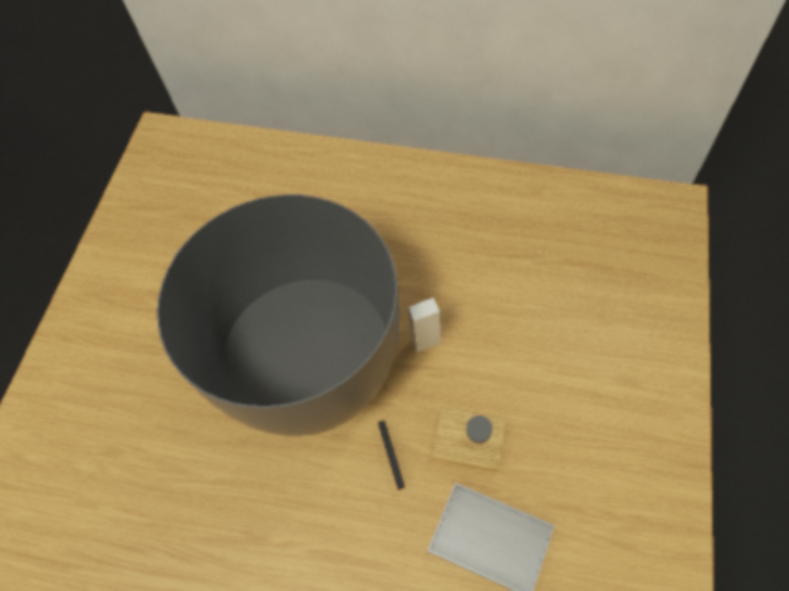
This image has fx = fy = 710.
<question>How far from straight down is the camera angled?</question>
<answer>About 27°.</answer>
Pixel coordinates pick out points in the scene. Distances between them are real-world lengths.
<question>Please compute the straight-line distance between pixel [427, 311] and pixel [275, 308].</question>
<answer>About 229 millimeters.</answer>
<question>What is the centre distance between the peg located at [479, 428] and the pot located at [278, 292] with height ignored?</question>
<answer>About 240 millimeters.</answer>
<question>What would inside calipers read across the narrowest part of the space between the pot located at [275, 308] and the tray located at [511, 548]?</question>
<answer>About 135 millimeters.</answer>
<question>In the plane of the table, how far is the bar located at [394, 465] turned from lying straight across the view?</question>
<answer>About 73°.</answer>
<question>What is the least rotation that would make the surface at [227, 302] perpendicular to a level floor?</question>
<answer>About 13°.</answer>
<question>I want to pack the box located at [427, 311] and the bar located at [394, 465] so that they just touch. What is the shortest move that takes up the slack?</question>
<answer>About 97 millimeters.</answer>
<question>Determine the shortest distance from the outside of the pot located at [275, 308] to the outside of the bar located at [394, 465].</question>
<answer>About 22 millimeters.</answer>
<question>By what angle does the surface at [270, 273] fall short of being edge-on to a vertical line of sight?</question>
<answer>About 13°.</answer>
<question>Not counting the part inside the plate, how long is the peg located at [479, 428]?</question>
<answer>About 10 millimeters.</answer>
